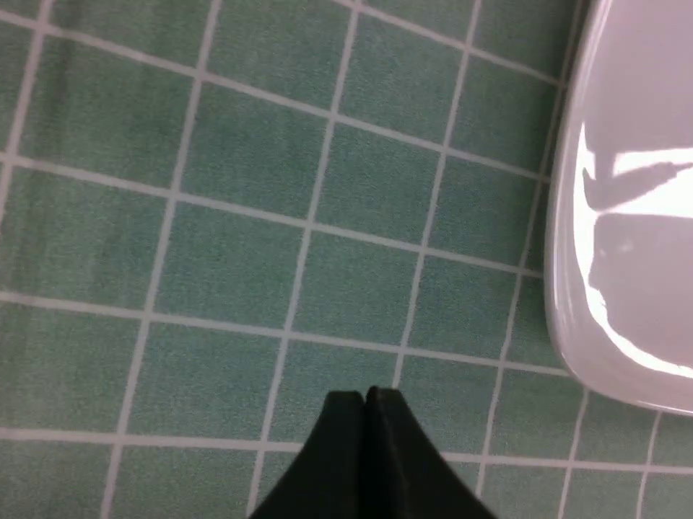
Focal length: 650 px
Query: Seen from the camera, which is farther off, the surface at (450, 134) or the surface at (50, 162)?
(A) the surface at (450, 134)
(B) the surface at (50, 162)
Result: (A)
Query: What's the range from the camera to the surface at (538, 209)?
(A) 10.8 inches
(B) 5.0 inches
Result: (A)
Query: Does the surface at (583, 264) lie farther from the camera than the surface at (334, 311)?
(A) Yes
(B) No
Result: (A)
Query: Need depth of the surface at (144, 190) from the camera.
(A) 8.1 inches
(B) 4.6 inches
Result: (A)
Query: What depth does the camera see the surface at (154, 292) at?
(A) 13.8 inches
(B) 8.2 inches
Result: (B)
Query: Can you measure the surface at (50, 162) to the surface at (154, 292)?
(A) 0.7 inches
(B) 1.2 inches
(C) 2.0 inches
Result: (C)
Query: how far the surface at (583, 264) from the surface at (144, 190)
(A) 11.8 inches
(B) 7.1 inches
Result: (B)
